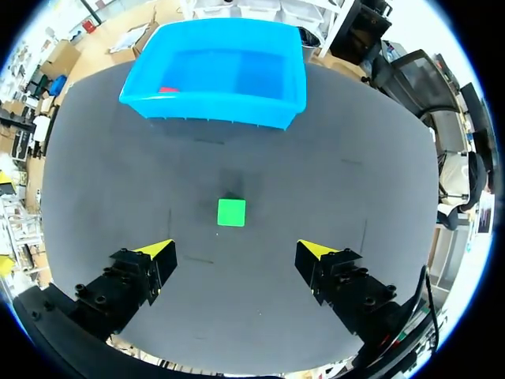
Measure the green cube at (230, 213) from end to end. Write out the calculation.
True size ≈ 2.9 cm
Opposite edges: (230, 226), (232, 199)
Apparent size = √((232 - 230)² + (226 - 199)²) = 27 px
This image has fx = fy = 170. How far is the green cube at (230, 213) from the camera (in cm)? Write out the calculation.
Distance = focal length · true size / apparent size = 170 · 2.9 / 27 = 18.3 cm
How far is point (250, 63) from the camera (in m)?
0.220
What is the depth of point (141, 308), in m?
0.194
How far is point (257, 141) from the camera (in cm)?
21.2
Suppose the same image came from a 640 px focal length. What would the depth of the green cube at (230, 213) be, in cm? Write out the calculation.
Distance = focal length · true size / apparent size = 640 · 2.9 / 27 = 68.7 cm
